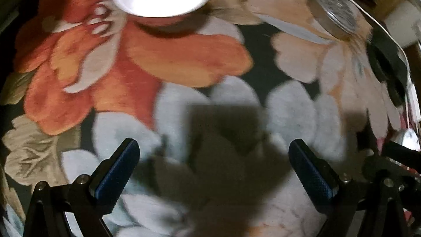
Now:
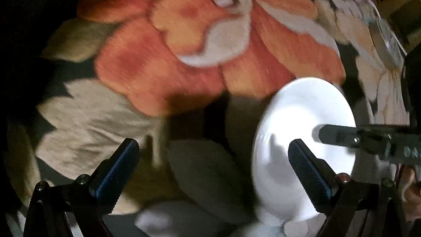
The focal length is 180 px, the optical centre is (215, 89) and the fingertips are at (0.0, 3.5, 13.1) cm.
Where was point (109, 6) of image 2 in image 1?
[29, 59]
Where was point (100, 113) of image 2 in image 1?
[29, 137]
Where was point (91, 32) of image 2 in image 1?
[22, 81]
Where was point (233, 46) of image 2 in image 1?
[101, 68]
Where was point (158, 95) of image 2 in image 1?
[53, 119]
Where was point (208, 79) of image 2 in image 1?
[81, 101]
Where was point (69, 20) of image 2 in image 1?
[9, 75]
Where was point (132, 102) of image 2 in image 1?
[41, 127]
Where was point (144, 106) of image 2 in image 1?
[47, 129]
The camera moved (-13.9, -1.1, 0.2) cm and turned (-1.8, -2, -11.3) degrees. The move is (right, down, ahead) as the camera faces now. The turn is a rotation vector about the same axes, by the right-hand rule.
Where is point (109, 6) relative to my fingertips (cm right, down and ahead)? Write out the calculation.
In image 1: (29, 59)
Lens distortion: too large to triangulate
Depth by eye ≈ 15.7 cm
Right of the camera ≈ -11.7 cm
Down from the camera ≈ -9.1 cm
Offset = (right, down, depth) − fingertips = (-11.7, -9.1, 15.7) − (0.0, 3.5, 13.1) = (-11.7, -12.6, 2.6) cm
Would the fingertips close on that exact spot? no
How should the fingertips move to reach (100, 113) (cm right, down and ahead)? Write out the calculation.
In image 1: (29, 137)
Lens distortion: too large to triangulate
Depth by eye ≈ 13.1 cm
Right of the camera ≈ -9.9 cm
Down from the camera ≈ 2.1 cm
Offset = (right, down, depth) − fingertips = (-9.9, 2.1, 13.1) − (0.0, 3.5, 13.1) = (-9.9, -1.4, 0.0) cm
Would the fingertips close on that exact spot? no
